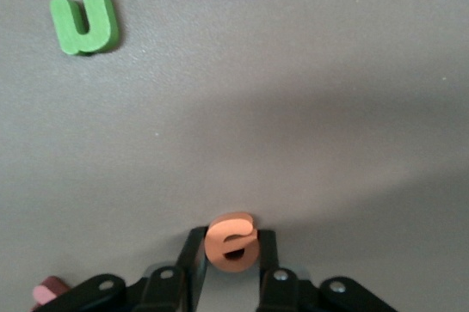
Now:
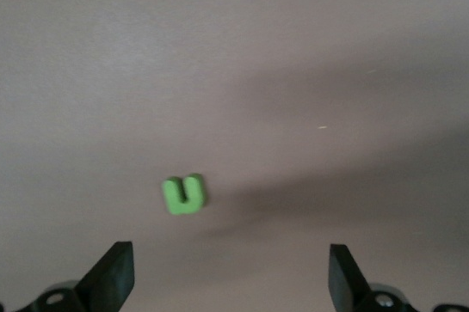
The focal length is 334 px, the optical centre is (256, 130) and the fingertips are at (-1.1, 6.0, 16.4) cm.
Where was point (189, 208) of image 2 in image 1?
[92, 40]
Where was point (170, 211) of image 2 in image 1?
[61, 42]
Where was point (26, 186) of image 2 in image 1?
out of view
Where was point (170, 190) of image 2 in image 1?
[63, 11]
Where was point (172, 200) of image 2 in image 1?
[64, 27]
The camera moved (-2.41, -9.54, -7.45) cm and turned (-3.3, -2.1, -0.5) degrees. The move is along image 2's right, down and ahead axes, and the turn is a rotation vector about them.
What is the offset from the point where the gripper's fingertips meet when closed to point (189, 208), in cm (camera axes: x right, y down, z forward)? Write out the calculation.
In image 1: (92, 40)
Lens distortion: small
Without the rotation = (92, 40) rotated by (3.3, 2.1, 0.5) degrees = (105, 19)
Shift in y = 19 - 208 = -189 px
Pixels from centre = 19 - 130 = -111 px
Depth = (focal length * move down - pixels from centre * move ahead) / shift = (334 * (-9.54) - (-111) * (-7.45)) / (-189) = (-3186.36 - 826.95) / (-189) = -4013.31 / (-189) = 21.2 cm
Right of the camera = (x - centre x) * depth / focal length = (189 - 256) * 21.2 / 334 = -4.3 cm
Down from the camera = (y - centre y) * depth / focal length = (208 - 130) * 21.2 / 334 = 5.0 cm
From the fingertips = (right, down, depth) - fingertips = (-4.3, 5.0, 21.2) - (-1.1, 6.0, 16.4) = (-3.2, -1.0, 4.8) cm
Between the fingers? no
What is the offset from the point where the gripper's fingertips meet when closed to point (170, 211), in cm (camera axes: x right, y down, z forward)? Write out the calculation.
In image 1: (61, 42)
Lens distortion: small
Without the rotation = (61, 42) rotated by (3.3, 2.1, 0.5) degrees = (75, 21)
Shift in y = 21 - 211 = -190 px
Pixels from centre = 21 - 130 = -109 px
Depth = (focal length * move down - pixels from centre * move ahead) / shift = (334 * (-9.54) - (-109) * (-7.45)) / (-190) = (-3186.36 - 812.05) / (-190) = -3998.41 / (-190) = 21.0 cm
Right of the camera = (x - centre x) * depth / focal length = (170 - 256) * 21.0 / 334 = -5.4 cm
Down from the camera = (y - centre y) * depth / focal length = (211 - 130) * 21.0 / 334 = 5.1 cm
From the fingertips = (right, down, depth) - fingertips = (-5.4, 5.1, 21.0) - (-1.1, 6.0, 16.4) = (-4.3, -0.9, 4.6) cm
Between the fingers? no
